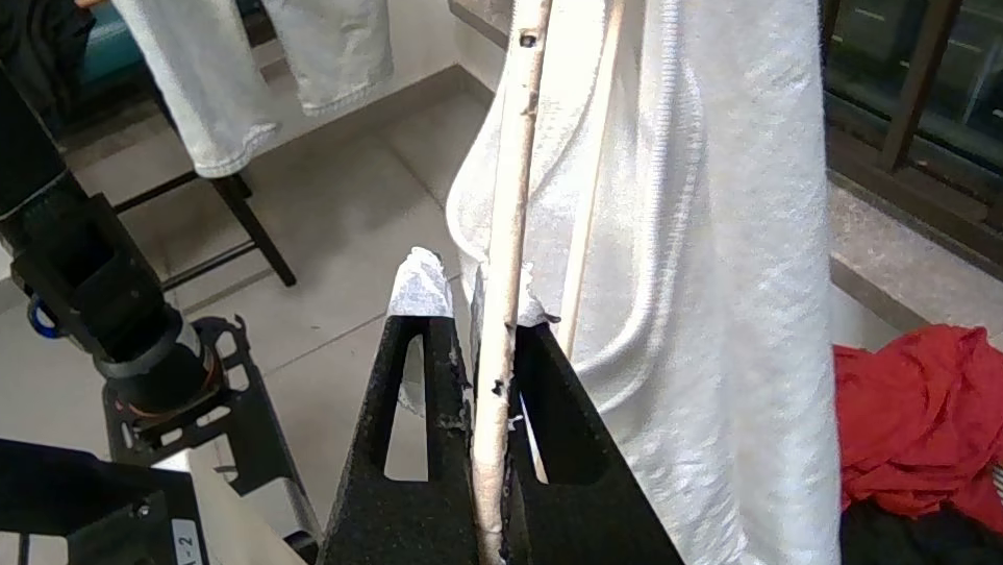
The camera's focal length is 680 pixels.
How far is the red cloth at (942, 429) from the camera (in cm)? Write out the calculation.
Physical size ≈ 15.4 cm
Opposite edges: (942, 325), (942, 505)
Size in the image = 505 - 325 = 180 px
Depth = focal length * physical size / size in the image = 680 * 15.4 / 180 = 58.2 cm
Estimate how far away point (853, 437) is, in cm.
56.3
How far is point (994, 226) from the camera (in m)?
0.694
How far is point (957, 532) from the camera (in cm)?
53.0
